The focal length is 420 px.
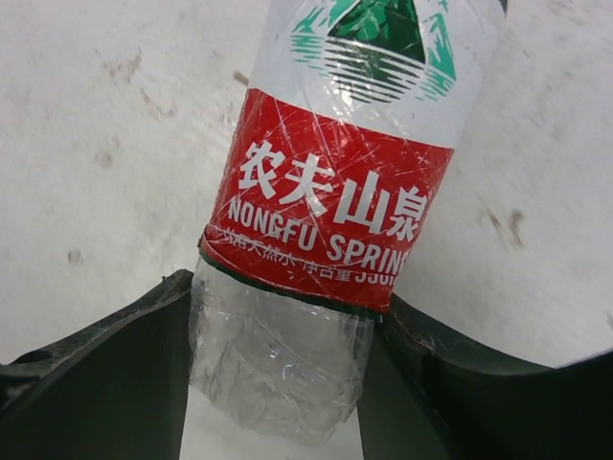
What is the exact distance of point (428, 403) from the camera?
7.0 centimetres

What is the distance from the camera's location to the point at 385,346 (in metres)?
0.10

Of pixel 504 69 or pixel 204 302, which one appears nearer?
pixel 204 302

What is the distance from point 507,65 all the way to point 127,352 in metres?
0.17

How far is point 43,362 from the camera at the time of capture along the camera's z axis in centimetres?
6.4

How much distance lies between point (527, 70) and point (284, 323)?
0.479 feet

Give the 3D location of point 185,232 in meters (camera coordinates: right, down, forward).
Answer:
(-0.053, 0.001, 0.179)

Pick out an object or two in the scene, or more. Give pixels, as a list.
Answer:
- clear plastic bottle (337,192)

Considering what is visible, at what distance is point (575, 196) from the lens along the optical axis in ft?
0.57

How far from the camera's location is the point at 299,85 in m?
0.09

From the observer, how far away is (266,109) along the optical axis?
9.6 centimetres

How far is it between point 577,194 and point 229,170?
0.474 ft

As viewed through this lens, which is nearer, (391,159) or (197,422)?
(391,159)

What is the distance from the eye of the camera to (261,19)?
17.5 centimetres

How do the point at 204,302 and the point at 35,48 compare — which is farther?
the point at 35,48

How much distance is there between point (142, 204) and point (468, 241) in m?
0.14

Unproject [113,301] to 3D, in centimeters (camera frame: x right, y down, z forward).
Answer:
(-8.7, 3.2, 18.2)

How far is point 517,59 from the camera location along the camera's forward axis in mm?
172
